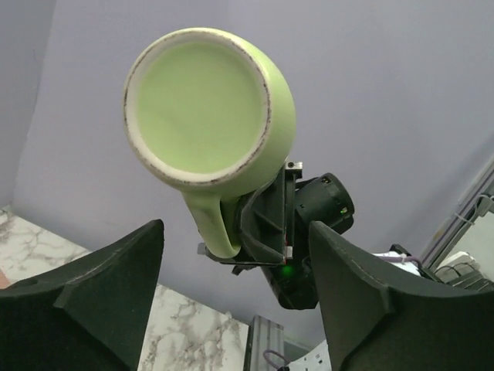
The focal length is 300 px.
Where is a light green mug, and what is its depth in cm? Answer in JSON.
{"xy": [210, 107], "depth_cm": 10.5}
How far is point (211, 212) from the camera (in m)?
0.13
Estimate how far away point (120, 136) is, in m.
0.74
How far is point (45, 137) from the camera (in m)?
0.76
